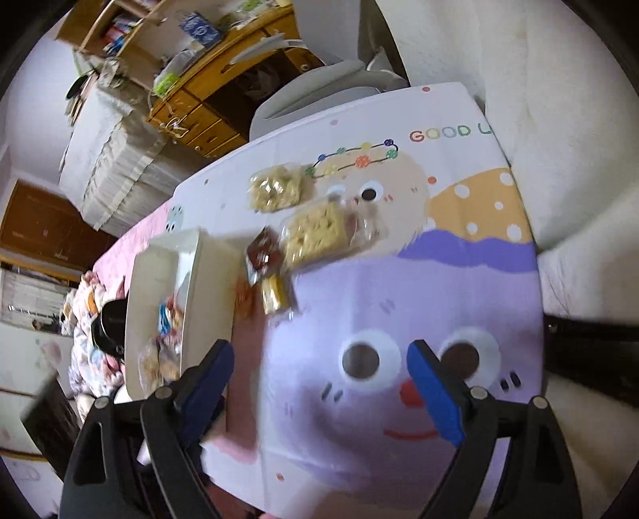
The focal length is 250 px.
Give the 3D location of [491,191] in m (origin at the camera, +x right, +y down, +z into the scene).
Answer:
(0.180, -0.089, 0.202)

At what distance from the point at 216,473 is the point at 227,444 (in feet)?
0.302

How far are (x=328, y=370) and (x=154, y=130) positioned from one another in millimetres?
1607

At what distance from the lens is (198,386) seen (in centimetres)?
7.5

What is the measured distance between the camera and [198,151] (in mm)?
1241

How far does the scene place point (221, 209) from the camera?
394 millimetres

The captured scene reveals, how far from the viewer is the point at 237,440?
287 millimetres

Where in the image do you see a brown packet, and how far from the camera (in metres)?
[262,249], 0.287 metres

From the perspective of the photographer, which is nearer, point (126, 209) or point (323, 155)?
point (323, 155)

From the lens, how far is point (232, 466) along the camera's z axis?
284 millimetres

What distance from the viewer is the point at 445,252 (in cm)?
21.8

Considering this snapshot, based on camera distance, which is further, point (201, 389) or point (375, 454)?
point (375, 454)

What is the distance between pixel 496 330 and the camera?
0.181 m

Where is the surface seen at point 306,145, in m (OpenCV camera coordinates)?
(-0.022, -0.195, 0.331)

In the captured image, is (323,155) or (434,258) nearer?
(434,258)

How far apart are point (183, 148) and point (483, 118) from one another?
5.250 feet

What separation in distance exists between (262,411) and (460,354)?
0.801 feet

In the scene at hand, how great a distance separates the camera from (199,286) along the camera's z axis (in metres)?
0.267

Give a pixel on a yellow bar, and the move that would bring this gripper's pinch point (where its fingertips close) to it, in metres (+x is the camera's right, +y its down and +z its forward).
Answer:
(274,293), offset (-0.055, -0.015, 0.150)

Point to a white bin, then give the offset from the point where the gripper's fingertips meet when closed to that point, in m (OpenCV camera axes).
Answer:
(211, 279), offset (-0.137, -0.031, 0.154)
